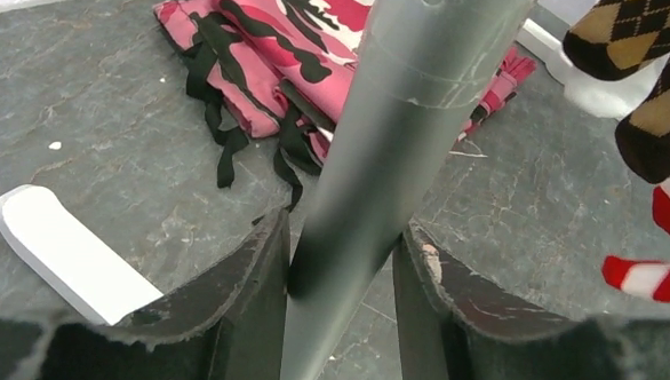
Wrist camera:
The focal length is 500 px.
Q: What is the direct line distance between the spot at pixel (190, 325) and the spot at pixel (150, 263) in centimetres? Return JSON.
A: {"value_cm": 24.8}
Q: Let me know the depth of the spot at pixel (249, 57). [centimetres] Return JSON.
A: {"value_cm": 39.3}
Q: Is the spot at pixel (212, 147) nearer to the point the photo was taken from than the spot at pixel (150, 263)? Return JSON.
A: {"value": false}
